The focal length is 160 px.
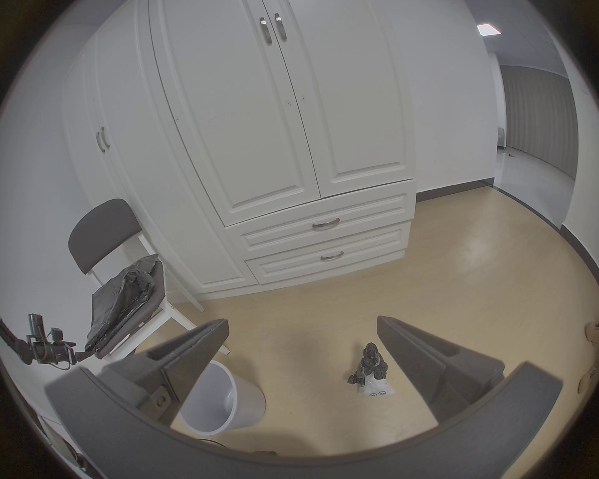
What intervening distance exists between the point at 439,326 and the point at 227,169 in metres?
0.989

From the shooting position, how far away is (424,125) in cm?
81.8

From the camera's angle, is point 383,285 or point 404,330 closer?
point 404,330

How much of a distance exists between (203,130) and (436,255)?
120.0 cm

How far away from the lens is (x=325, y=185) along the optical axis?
1.825 ft

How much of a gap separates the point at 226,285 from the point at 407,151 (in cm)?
104.8

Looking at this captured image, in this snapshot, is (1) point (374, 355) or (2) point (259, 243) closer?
(1) point (374, 355)

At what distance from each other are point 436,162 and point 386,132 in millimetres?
990

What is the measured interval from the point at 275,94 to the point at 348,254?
0.688 m

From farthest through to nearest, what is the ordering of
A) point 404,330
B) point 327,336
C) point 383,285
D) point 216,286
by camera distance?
1. point 216,286
2. point 383,285
3. point 327,336
4. point 404,330

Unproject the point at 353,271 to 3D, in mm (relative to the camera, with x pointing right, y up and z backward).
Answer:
(289, -166, -829)

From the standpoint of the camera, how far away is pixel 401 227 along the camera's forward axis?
0.669 m

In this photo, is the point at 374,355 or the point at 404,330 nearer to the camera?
the point at 404,330

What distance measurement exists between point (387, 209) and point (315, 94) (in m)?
0.490

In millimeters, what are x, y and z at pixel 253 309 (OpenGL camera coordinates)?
(-242, -367, -803)

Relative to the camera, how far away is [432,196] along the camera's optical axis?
1.133 meters

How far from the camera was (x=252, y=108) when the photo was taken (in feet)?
1.305

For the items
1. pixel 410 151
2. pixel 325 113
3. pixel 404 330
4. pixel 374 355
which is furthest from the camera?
pixel 410 151

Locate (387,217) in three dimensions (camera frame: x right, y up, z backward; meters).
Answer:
(0.369, 0.096, -0.623)

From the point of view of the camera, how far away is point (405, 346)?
0.061 m

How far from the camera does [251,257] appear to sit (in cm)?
71.4

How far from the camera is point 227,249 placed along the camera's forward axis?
0.691 m

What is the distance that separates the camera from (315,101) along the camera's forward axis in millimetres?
396
